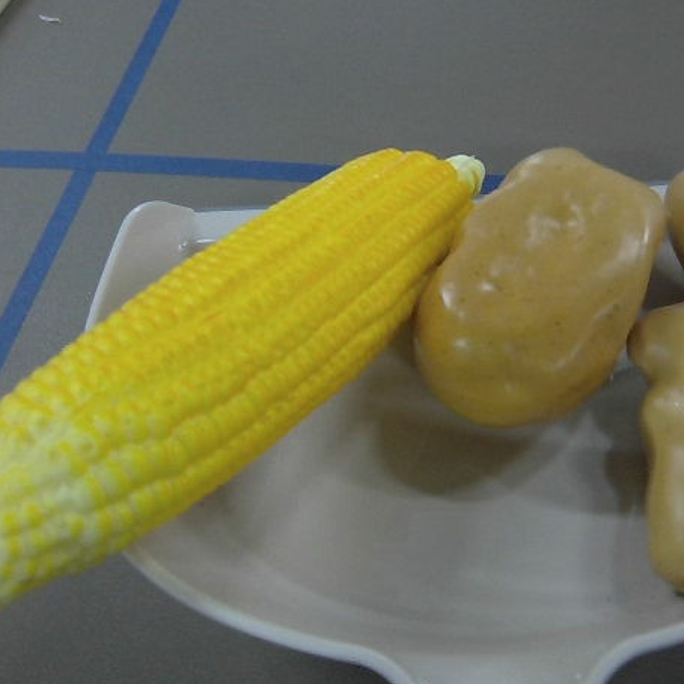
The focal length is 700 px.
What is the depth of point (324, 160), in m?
0.29
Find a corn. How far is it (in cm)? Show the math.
Location: (167, 396)
Edges: (147, 290), (262, 450)
Size in the image = √((262 − 147)² + (450 − 290)²) = 197 px
True size ≈ 4.6 cm
Depth = focal length × true size ÷ size in the image = 700 × 4.6 ÷ 197 = 16.3 cm
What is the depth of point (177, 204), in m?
0.29
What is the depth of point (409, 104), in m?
0.30
